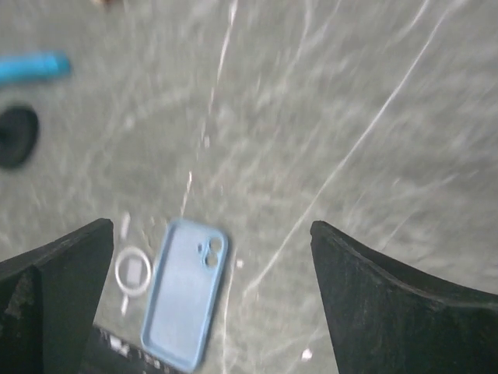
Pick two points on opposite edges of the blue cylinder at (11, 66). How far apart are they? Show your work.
Actual span ≈ 4.0 cm
Edge pixels: (11, 56), (13, 82)
Span in pixels = √((13 − 11)² + (82 − 56)²) = 26 px
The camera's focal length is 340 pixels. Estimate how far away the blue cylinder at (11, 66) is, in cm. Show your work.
Depth = focal length × actual span ÷ span in pixels = 340 × 4.0 ÷ 26 = 52.3 cm
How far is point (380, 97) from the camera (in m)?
0.322
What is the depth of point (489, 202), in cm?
27.6
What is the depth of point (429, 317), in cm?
6.3
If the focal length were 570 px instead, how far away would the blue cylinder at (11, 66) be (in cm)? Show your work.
Depth = focal length × actual span ÷ span in pixels = 570 × 4.0 ÷ 26 = 87.7 cm
